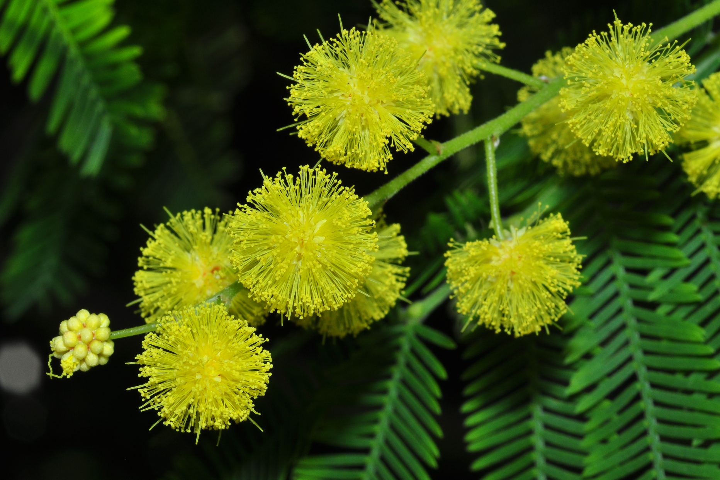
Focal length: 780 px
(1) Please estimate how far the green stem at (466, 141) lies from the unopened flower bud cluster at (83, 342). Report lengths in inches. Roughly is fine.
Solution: Somewhere around 1 in.
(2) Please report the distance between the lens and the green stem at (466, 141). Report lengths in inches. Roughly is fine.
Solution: The camera is 2 in from the green stem at (466, 141).
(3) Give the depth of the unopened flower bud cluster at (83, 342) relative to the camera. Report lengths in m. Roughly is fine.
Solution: Its depth is about 0.04 m.
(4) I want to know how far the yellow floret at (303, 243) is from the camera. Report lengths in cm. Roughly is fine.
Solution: Roughly 4 cm.
